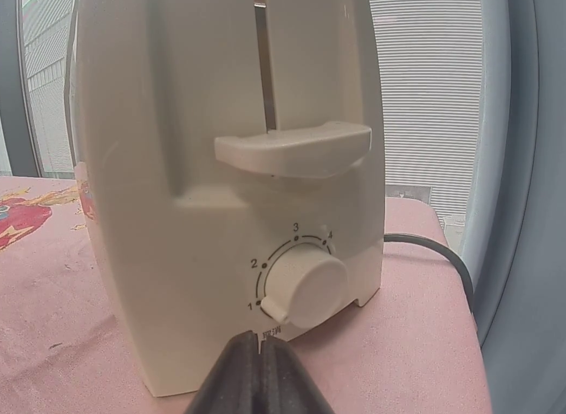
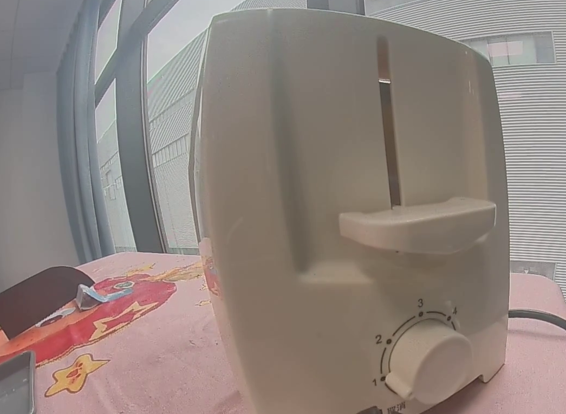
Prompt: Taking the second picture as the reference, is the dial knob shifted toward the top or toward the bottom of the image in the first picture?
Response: toward the top

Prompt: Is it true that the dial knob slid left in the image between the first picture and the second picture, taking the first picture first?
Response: no

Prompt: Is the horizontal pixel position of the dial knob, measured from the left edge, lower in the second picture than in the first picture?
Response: no

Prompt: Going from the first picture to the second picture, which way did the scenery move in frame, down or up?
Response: down

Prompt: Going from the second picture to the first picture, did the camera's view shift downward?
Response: yes

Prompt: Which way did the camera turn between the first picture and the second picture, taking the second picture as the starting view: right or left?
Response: right

